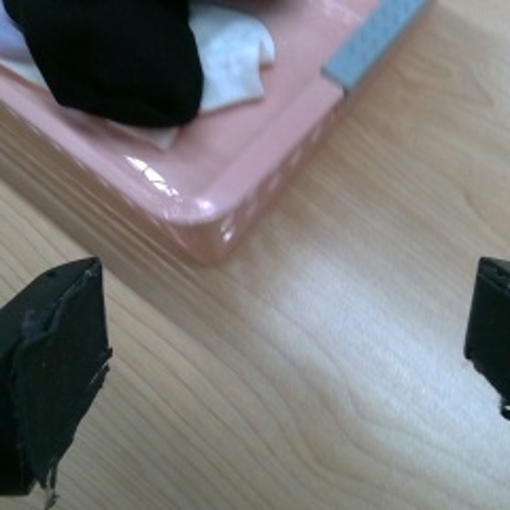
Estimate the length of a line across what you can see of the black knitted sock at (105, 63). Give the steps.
Actual size ≈ 7.2 cm
Edge pixels: (37, 63), (198, 63)
Apparent size = 198 - 37 = 161 px
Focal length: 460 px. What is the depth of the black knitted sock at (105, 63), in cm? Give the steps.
Depth = focal length × actual size / apparent size = 460 × 7.2 / 161 = 20.6 cm
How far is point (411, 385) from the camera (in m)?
0.192
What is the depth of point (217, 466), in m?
0.187
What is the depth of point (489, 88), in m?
0.230
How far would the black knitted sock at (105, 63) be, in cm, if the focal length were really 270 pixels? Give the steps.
Depth = focal length × actual size / apparent size = 270 × 7.2 / 161 = 12.1 cm
